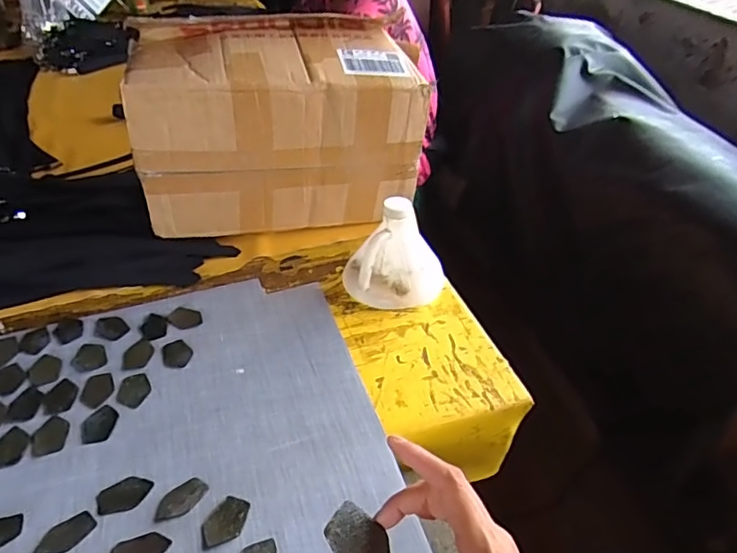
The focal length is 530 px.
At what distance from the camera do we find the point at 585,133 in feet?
4.460

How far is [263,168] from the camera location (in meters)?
0.830

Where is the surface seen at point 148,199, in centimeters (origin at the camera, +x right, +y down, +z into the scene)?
(-34.0, -11.8, 81.4)

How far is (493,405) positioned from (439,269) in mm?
246

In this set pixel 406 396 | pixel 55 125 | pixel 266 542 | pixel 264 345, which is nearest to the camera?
pixel 266 542

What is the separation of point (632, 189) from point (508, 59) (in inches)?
29.99

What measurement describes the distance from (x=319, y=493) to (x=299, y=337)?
24.4cm

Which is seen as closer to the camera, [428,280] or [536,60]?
[428,280]

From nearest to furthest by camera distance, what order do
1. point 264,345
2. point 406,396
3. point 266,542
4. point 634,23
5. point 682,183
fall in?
point 266,542 < point 406,396 < point 264,345 < point 682,183 < point 634,23

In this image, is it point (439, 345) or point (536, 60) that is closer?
point (439, 345)

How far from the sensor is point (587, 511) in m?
1.488

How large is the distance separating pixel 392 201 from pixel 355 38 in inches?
12.80

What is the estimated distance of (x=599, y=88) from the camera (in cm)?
144.2

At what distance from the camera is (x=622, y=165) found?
1.287m

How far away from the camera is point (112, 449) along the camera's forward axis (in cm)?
59.7

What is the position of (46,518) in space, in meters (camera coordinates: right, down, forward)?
(-0.330, 0.248, 0.526)

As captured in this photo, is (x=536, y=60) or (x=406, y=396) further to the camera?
(x=536, y=60)

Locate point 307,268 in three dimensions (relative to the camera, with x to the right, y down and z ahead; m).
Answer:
(-0.101, -0.012, 0.870)

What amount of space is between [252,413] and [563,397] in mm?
1216

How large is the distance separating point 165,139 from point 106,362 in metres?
0.323

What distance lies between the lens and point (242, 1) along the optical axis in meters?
2.327

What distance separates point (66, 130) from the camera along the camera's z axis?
131.5 cm

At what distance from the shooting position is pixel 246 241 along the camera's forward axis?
3.022 feet
